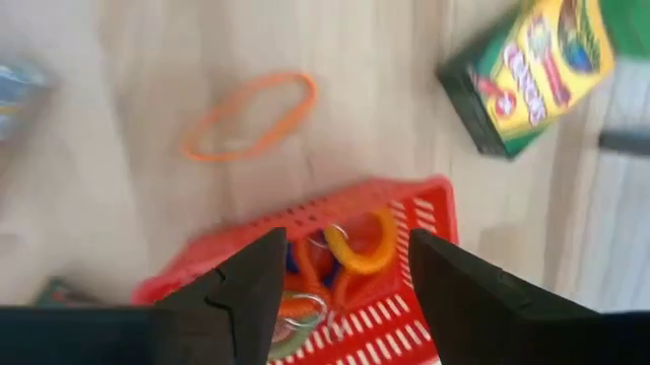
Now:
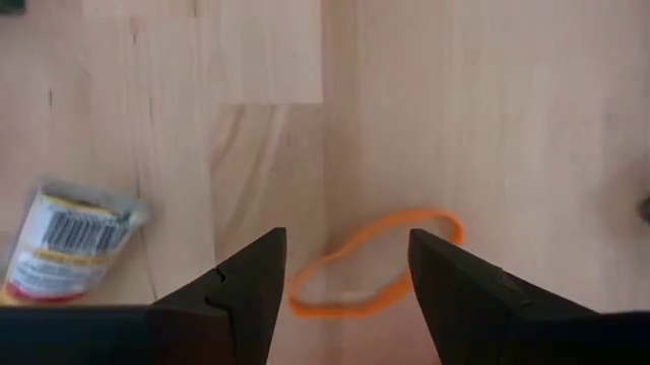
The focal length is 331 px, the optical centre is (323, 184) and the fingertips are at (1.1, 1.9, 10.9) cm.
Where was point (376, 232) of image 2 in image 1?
[251, 92]
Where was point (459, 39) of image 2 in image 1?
out of view
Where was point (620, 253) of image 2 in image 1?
[421, 103]
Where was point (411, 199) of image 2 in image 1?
[276, 63]
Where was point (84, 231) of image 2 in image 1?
out of view
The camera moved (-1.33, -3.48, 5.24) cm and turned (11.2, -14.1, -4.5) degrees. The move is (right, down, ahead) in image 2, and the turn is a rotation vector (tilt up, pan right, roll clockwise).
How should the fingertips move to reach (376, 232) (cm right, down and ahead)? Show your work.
Match in image 1: (251, 92)
Lens distortion: small
With the camera's turn undone = (251, 92) rotated by (-11.2, 14.1, 4.5) degrees = (339, 158)
Disparity in y = 158 - 232 = -74 px
Pixels from centre = 158 - 184 = -26 px
Depth = (focal length × move down - pixels from centre × move ahead) / disparity = (331 × (-3.48) - (-26) × 5.24) / (-74) = (-1151.88 - (-136.24)) / (-74) = -1015.64 / (-74) = 13.7 cm
Right of the camera = (x - centre x) × depth / focal length = (376 - 323) × 13.7 / 331 = 2.2 cm
Down from the camera = (y - centre y) × depth / focal length = (232 - 184) × 13.7 / 331 = 2.0 cm
Offset = (right, down, depth) - fingertips = (2.2, 2.0, 13.7) - (1.1, 1.9, 10.9) = (1.1, 0.1, 2.8) cm
Would the fingertips close on that exact spot? no
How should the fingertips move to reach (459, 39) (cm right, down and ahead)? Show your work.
Match in image 1: out of view, so can't triangulate
Depth by eye ≈ 13.2 cm
Right of the camera = (x - centre x) × depth / focal length = (459 - 323) × 13.2 / 331 = 5.4 cm
Down from the camera = (y - centre y) × depth / focal length = (39 - 184) × 13.2 / 331 = -5.8 cm
Offset = (right, down, depth) - fingertips = (5.4, -5.8, 13.2) - (1.1, 1.9, 10.9) = (4.3, -7.7, 2.3) cm
Would the fingertips close on that exact spot? no
